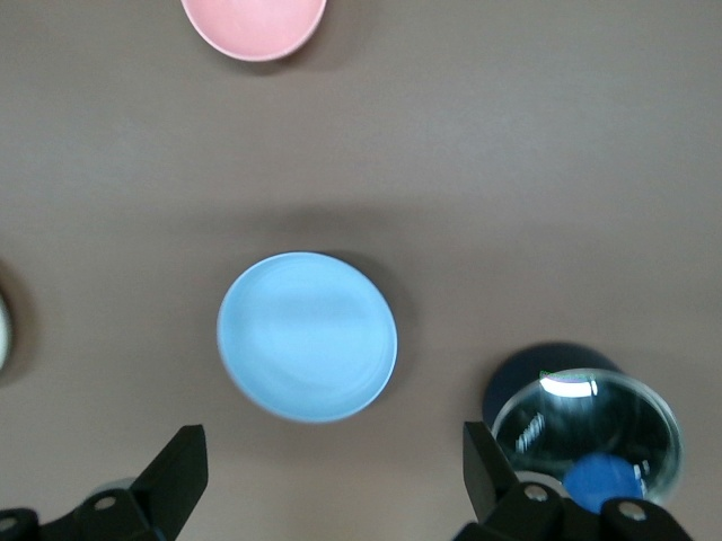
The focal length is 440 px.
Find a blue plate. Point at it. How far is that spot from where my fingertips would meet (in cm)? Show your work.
Where the fingertips would meet: pixel (335, 431), depth: about 16.4 cm
Blue plate: pixel (307, 329), depth: about 49.3 cm
Ahead = object depth - fingertip depth = 49.3 - 16.4 = 32.9 cm
Right of the fingertips: about -5.3 cm
Down from the fingertips: about 0.5 cm
Distance = sqrt(ahead^2 + right^2 + down^2) = sqrt(32.9^2 + (-5.3)^2 + 0.5^2) = 33.3 cm
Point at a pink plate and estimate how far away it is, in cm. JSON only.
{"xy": [254, 30], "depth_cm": 42.6}
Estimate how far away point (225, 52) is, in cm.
40.7
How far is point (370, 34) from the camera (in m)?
0.422
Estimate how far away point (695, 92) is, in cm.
39.7
